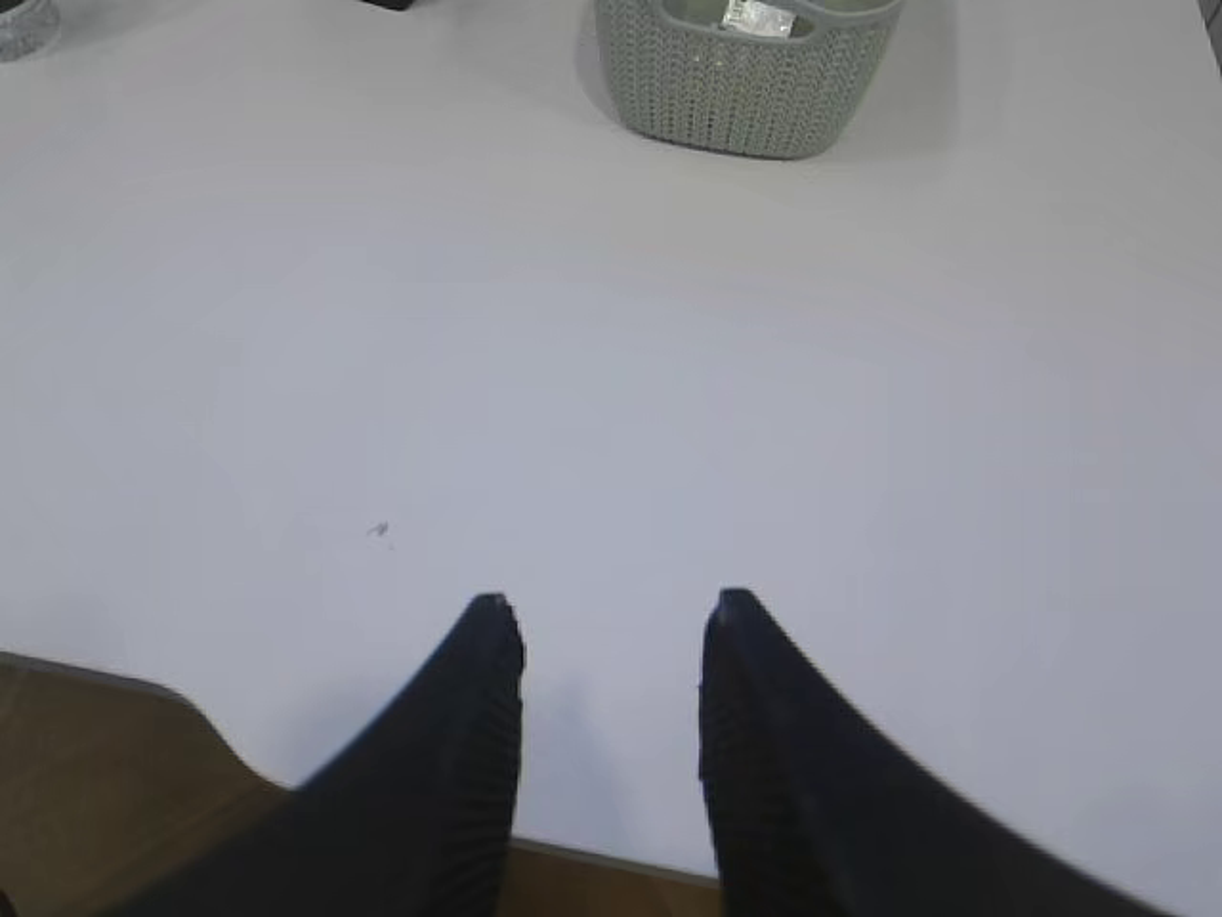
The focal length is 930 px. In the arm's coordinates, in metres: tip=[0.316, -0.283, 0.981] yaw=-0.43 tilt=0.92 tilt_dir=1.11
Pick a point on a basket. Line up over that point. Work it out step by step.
Basket: pixel (701, 85)
Going straight down, the gripper lands at: (568, 810)
Offset right in the image ≈ 0.062 m
Offset up in the image ≈ 0.327 m
Image right, in the arm's axes = (cos(yaw), sin(yaw)) = (cos(-0.43), sin(-0.43)) = (0.909, -0.417)
Image up, in the arm's axes = (-sin(yaw), cos(yaw)) = (0.417, 0.909)
Move = offset right × image right + offset up × image up = 0.062 × (0.909, -0.417) + 0.327 × (0.417, 0.909) = (0.193, 0.271) m
Target = tip + move = (0.316, -0.283) + (0.193, 0.271) = (0.509, -0.012) m
Length of the move = √(0.193² + 0.271²) = 0.333 m
Lined up to begin with (within 0.02 m)? 0.333 ≥ 0.02, so no
